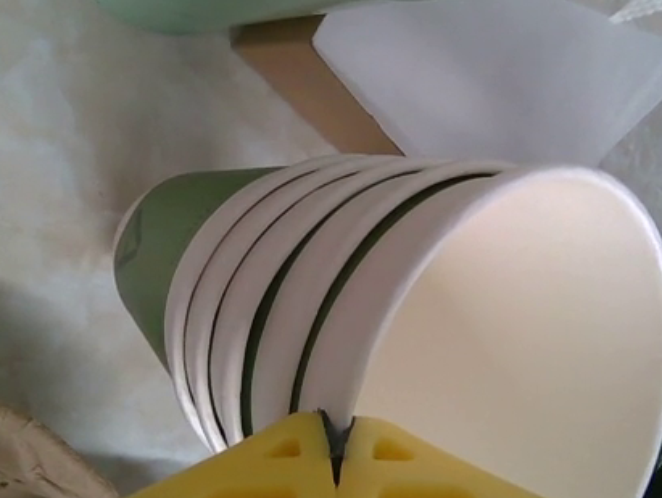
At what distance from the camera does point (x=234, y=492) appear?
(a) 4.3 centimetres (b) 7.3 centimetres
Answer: (b) 7.3 centimetres
